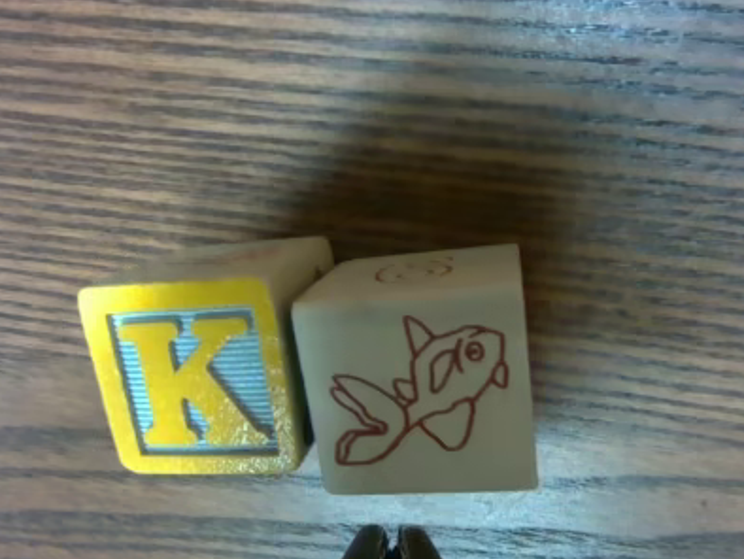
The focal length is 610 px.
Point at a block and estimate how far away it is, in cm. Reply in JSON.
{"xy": [408, 320], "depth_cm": 7.8}
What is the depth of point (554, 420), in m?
0.11
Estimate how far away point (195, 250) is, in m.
0.11
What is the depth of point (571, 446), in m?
0.11
